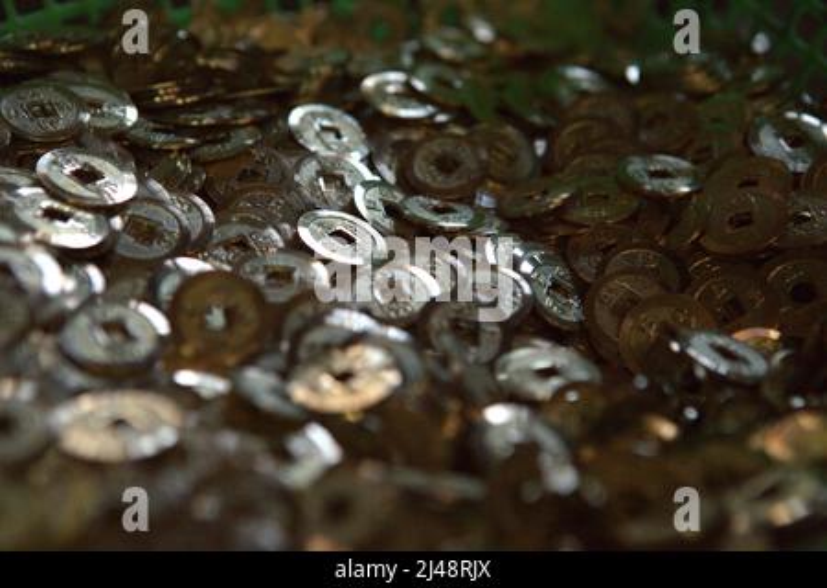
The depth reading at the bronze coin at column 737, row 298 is 0.393 m.
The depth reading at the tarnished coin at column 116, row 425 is 0.309 m.
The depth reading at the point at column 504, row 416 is 0.326 m.
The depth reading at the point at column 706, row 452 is 0.315 m.
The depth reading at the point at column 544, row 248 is 0.402 m.
